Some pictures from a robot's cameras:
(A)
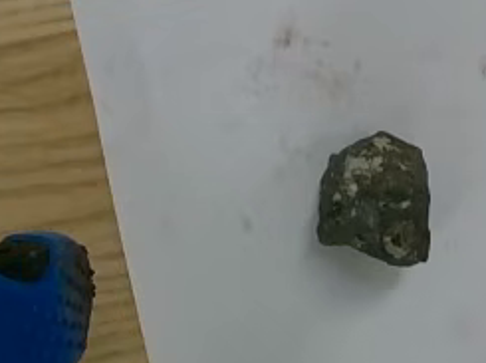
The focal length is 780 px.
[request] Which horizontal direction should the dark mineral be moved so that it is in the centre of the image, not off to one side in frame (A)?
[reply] left
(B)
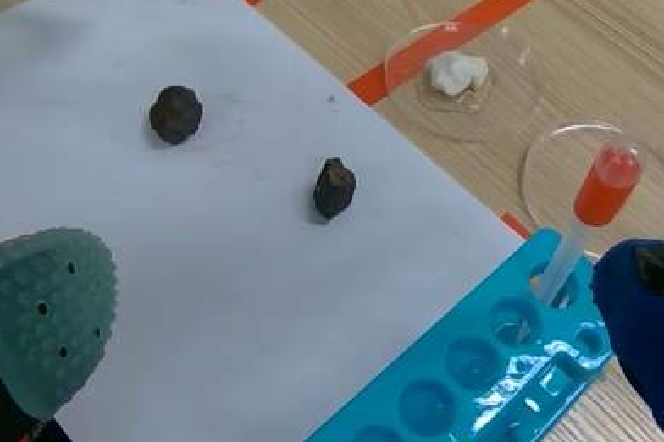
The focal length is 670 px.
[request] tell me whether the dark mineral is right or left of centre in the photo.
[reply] left
